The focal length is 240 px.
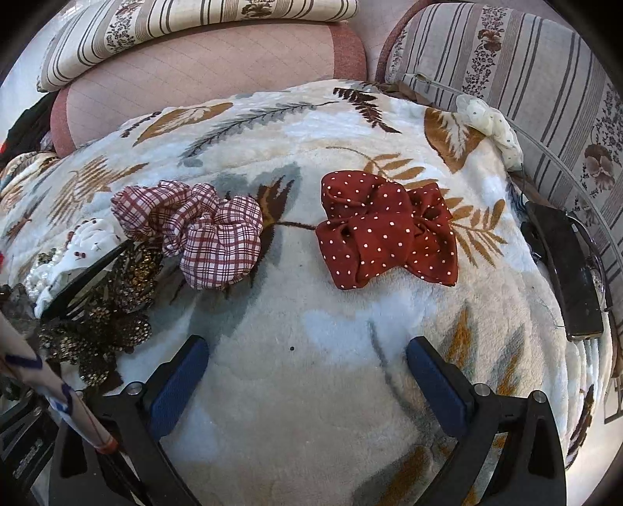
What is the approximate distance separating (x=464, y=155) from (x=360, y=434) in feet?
1.019

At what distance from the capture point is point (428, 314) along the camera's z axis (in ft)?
0.384

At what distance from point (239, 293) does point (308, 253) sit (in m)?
0.047

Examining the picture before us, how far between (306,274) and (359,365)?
0.057 meters

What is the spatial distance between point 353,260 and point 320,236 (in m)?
0.024

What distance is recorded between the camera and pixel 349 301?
4.83 inches

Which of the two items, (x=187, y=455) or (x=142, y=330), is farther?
(x=142, y=330)

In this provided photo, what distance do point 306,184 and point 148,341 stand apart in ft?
0.505

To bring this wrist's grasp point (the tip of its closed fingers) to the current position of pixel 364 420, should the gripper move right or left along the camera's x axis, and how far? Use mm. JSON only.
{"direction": "right", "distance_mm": 23}

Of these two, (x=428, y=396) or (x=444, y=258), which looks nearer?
(x=428, y=396)

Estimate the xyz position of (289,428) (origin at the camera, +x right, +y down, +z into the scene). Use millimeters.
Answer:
(-8, 67, 84)

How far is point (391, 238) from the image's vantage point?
0.107 meters

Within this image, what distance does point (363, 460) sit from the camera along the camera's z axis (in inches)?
2.96

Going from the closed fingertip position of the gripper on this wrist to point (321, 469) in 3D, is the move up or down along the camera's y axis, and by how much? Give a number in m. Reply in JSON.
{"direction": "down", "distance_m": 0.047}

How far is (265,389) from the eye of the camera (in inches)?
3.73

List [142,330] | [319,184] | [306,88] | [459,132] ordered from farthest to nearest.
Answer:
[306,88] > [459,132] > [319,184] > [142,330]

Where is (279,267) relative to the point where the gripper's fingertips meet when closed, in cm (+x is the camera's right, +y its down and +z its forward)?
(-1.7, -3.7, 0.7)

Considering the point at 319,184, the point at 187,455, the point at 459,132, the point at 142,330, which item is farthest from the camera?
the point at 459,132

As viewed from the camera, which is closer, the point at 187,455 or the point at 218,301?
the point at 187,455

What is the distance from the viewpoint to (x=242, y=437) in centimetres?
8.0

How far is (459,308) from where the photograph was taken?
118 millimetres

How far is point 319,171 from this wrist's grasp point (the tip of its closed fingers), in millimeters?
133

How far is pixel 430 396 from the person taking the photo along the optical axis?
0.078 metres

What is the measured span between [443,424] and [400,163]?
225mm

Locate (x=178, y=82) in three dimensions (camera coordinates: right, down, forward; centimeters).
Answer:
(-25.8, -37.5, 31.6)

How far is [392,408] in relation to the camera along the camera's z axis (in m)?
0.089

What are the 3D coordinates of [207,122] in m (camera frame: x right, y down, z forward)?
(-0.134, -0.196, 0.256)
